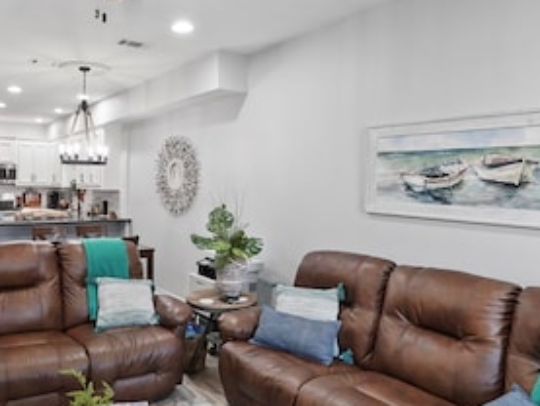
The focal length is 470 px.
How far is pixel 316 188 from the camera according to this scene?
4.05 m

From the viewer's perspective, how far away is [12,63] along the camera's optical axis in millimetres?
4423

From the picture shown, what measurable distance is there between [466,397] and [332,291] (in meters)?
0.88

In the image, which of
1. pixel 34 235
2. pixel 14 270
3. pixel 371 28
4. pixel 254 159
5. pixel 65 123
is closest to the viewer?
pixel 14 270

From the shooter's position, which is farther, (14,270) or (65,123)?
(65,123)

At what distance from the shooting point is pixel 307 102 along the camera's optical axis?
4.11 metres

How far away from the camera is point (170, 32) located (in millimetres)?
3801

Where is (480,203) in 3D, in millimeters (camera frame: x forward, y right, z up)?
(3075, 1146, 12)

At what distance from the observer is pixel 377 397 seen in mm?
2554

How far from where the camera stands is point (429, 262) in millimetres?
3356

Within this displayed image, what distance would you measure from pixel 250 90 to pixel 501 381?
10.2ft

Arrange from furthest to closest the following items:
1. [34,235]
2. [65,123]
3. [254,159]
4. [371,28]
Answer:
[65,123] > [34,235] > [254,159] > [371,28]

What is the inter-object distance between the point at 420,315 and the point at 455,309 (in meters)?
0.20

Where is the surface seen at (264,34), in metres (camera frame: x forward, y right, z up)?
(4.01, -0.10, 1.45)

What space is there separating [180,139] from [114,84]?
1160 millimetres

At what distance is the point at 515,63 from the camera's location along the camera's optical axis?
2.95 meters

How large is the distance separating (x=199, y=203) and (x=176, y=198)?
0.52 m

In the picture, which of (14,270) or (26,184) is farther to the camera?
(26,184)

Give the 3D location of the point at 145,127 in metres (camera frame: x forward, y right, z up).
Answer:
(6.42, -1.83, 1.09)

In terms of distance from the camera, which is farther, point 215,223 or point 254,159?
point 254,159

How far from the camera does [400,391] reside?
8.74 feet

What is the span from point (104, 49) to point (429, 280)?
3322 millimetres

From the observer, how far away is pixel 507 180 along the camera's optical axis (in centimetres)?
296
